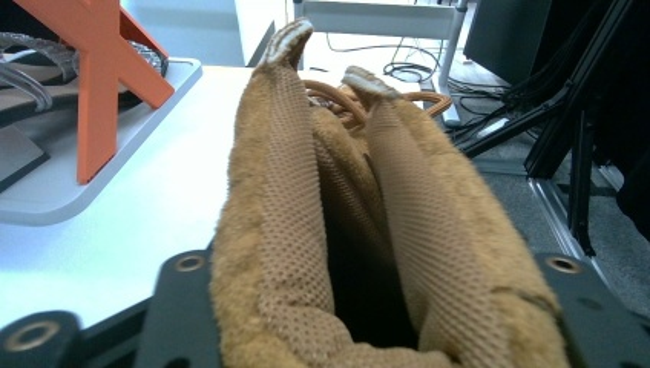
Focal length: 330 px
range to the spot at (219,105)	34.9cm
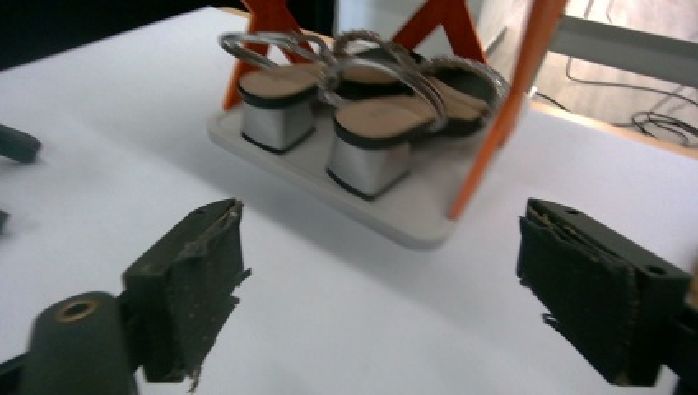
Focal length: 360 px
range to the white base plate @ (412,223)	25.2cm
